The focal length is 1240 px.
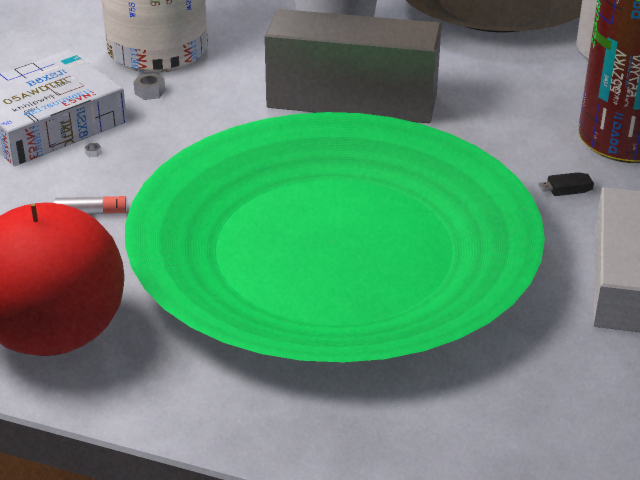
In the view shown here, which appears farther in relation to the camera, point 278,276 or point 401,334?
point 278,276

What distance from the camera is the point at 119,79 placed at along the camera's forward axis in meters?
0.91

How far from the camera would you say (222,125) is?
85.7 centimetres

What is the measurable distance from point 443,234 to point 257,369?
0.16m

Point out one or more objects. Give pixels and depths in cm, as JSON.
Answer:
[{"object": "battery", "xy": [96, 204], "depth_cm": 76.6}, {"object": "plug", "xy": [567, 184], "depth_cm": 78.7}]

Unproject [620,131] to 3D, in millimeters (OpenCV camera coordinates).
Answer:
(194, -70, 804)

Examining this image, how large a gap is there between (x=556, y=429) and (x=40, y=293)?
0.27 metres

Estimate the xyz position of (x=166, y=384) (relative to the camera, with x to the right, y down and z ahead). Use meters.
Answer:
(-0.080, 0.076, 0.652)

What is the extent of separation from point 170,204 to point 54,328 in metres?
0.15

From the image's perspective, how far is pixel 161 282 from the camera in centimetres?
68.9

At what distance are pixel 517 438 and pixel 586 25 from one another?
0.40m

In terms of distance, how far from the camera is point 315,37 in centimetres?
83.7

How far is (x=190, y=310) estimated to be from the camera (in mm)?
670

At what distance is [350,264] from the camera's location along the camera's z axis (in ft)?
2.38

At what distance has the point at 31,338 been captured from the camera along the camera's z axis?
63.2 cm

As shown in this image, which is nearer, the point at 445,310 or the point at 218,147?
the point at 445,310

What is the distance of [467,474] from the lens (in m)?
0.60

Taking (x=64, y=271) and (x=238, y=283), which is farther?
(x=238, y=283)
